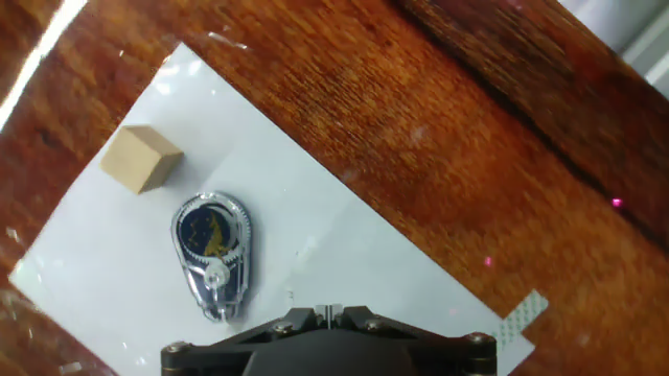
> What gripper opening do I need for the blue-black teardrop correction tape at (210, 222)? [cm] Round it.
I'd say 4 centimeters.
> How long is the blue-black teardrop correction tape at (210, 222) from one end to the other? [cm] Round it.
Approximately 8 centimeters.
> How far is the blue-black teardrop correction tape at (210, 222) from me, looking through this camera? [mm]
That's 301 millimeters.
